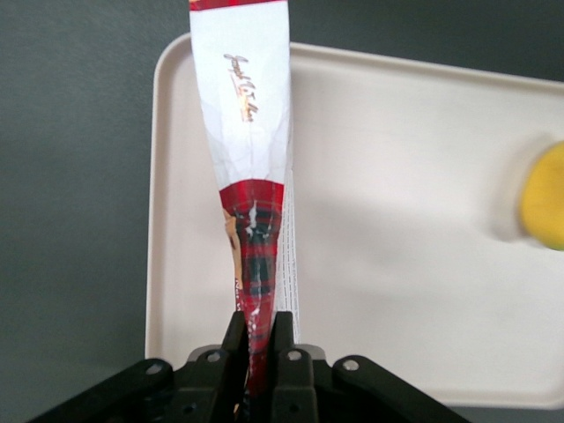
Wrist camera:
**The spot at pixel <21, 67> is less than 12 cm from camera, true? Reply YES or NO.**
NO

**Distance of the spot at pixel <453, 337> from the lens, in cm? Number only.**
29.2

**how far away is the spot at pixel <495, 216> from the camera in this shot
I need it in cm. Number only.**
27.3

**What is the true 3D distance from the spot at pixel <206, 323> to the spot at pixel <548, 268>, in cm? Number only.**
28.9

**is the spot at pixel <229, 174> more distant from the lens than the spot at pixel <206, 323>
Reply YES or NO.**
NO

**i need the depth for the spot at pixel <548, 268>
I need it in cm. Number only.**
28.8

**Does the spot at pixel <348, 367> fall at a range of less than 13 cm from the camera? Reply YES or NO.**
YES

